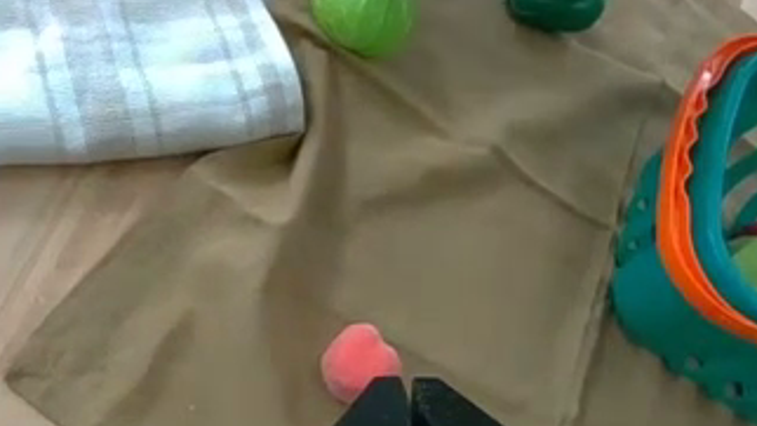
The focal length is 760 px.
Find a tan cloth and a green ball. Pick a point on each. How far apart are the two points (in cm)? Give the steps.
Tan cloth: at (421, 220), depth ≈ 37.2 cm
Green ball: at (363, 3), depth ≈ 35.7 cm
Difference in the image plane ≈ 10.4 cm
Depth difference = 37.2 - 35.7 = 1.5 cm
Distance = sqrt(difference in the image plane^2 + depth difference^2) = sqrt(10.4^2 + 1.5^2) = 10.5 cm
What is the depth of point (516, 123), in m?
0.408
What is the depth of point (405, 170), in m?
0.375
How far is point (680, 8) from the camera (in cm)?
50.0
